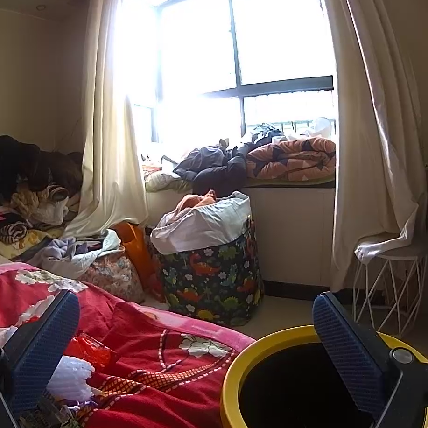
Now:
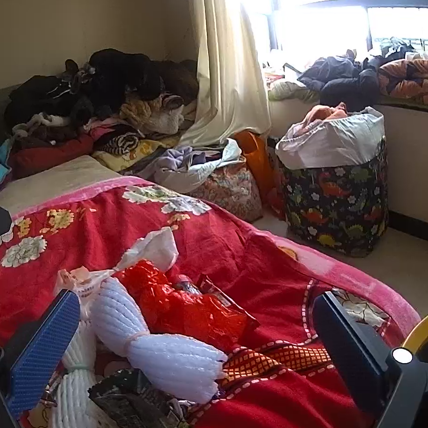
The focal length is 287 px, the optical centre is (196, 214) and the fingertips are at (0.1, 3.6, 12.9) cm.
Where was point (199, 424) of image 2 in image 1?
[86, 426]
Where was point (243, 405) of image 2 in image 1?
[116, 411]
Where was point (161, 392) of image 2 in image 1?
[56, 397]
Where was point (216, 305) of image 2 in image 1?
[87, 342]
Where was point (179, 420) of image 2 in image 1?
[69, 417]
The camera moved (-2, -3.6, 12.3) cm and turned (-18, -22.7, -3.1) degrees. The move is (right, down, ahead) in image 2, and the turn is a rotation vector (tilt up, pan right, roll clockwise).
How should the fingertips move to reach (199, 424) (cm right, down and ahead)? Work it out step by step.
In image 1: (86, 426)
Lens distortion: too large to triangulate
Estimated depth ≈ 18.9 cm
Right of the camera ≈ 0.3 cm
Down from the camera ≈ 17.2 cm
Offset = (right, down, depth) - fingertips = (0.3, 17.2, 18.9) - (0.1, 3.6, 12.9) = (0.2, 13.6, 6.0) cm
Between the fingers? no
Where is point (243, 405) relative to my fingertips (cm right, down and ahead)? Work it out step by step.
In image 1: (116, 411)
Lens distortion: too large to triangulate
Estimated depth ≈ 19.9 cm
Right of the camera ≈ 4.0 cm
Down from the camera ≈ 16.0 cm
Offset = (right, down, depth) - fingertips = (4.0, 16.0, 19.9) - (0.1, 3.6, 12.9) = (3.9, 12.4, 7.0) cm
Between the fingers? no
